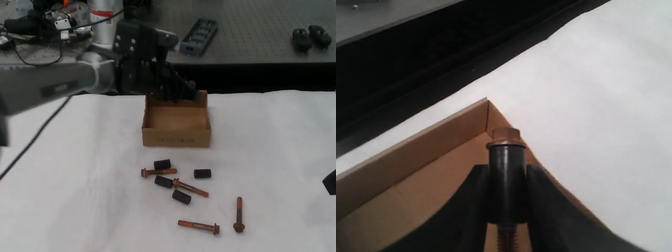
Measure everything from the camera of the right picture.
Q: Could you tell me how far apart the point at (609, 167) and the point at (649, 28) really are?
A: It's about 257 millimeters.
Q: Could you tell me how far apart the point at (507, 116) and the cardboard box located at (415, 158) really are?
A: It's about 101 millimeters.
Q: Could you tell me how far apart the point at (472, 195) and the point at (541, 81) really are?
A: It's about 233 millimeters.
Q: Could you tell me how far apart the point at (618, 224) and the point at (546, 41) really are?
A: It's about 230 millimeters.
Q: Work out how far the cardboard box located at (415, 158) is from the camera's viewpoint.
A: About 210 millimeters from the camera.
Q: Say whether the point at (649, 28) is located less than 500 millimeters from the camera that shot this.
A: yes
